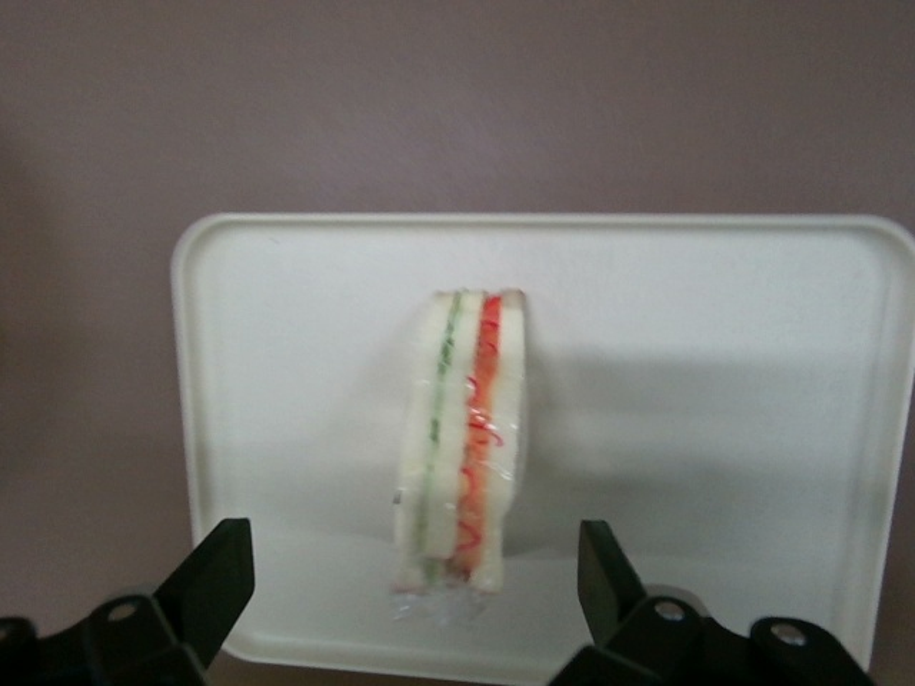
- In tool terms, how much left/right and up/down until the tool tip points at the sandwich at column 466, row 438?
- Right by 1.5 centimeters, up by 0.3 centimeters
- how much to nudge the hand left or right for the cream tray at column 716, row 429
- Right by 14.7 centimeters
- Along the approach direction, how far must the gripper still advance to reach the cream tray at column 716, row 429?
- Approximately 12.5 centimeters
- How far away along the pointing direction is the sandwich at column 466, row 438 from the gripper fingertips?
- Approximately 7.5 centimeters
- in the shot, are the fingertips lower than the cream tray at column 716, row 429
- Yes
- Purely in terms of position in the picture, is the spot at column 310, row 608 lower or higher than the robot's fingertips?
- Lower
